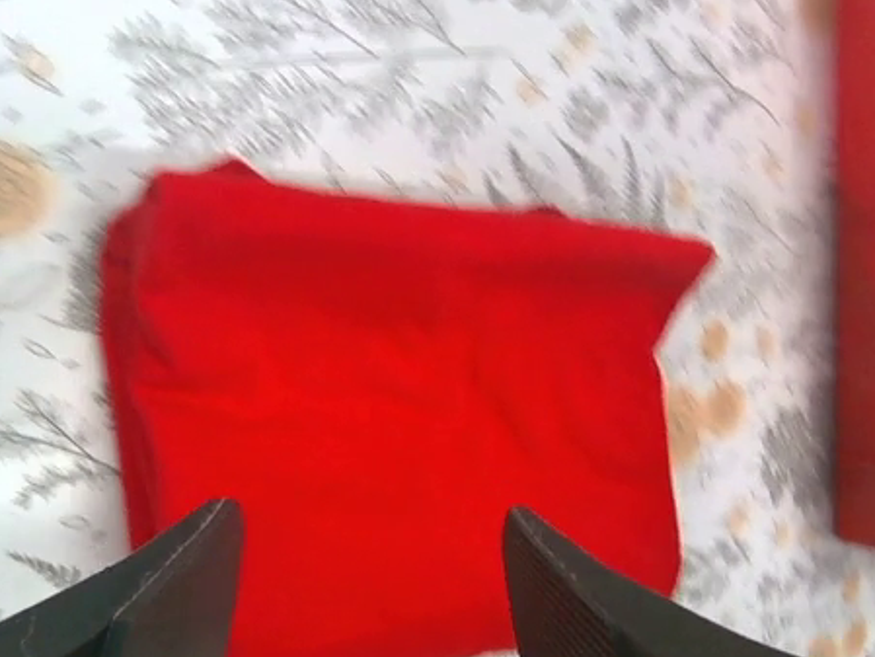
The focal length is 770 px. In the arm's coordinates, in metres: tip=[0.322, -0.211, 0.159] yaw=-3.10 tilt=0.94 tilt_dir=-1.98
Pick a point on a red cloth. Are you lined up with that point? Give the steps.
Red cloth: at (384, 373)
Going straight down, the gripper lands at: (189, 462)
Gap right in the picture: about 0.076 m
Gap up in the picture: about 0.029 m
Picture right, in the arm's axes = (cos(yaw), sin(yaw)) = (cos(-3.10), sin(-3.10)) = (-0.999, -0.042)
Picture up, in the arm's axes = (-sin(yaw), cos(yaw)) = (0.042, -0.999)
Move = gap right * picture right + gap up * picture up = 0.076 * (-0.999, -0.042) + 0.029 * (0.042, -0.999) = (-0.075, -0.032) m
Target = tip + move = (0.322, -0.211) + (-0.075, -0.032) = (0.247, -0.243) m
Length of the move = sqrt((-0.075)^2 + (-0.032)^2) = 0.082 m
Lined up (within 0.02 m)? 0.082 >= 0.02, so no
